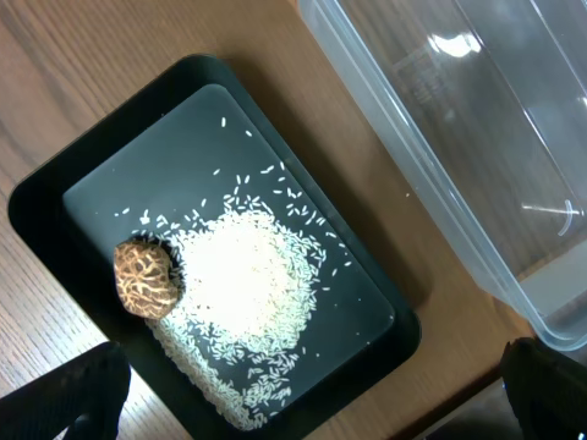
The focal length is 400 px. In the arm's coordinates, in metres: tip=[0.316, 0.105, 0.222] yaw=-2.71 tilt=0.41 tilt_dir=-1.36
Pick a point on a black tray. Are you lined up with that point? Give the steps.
Black tray: pixel (98, 179)
Going straight down, the gripper lands at: (289, 246)
Offset right in the picture: about -0.151 m
Offset up in the picture: about 0.053 m
Picture right, in the arm's axes = (cos(yaw), sin(yaw)) = (cos(-2.71), sin(-2.71)) = (-0.908, -0.418)
Picture up, in the arm's axes = (-sin(yaw), cos(yaw)) = (0.418, -0.908)
Move = offset right * picture right + offset up * picture up = -0.151 * (-0.908, -0.418) + 0.053 * (0.418, -0.908) = (0.159, 0.015) m
New position = tip + move = (0.316, 0.105) + (0.159, 0.015) = (0.475, 0.120) m
Distance to move = sqrt(0.159^2 + 0.015^2) = 0.160 m
Lined up (within 0.02 m)? 0.160 >= 0.02, so no
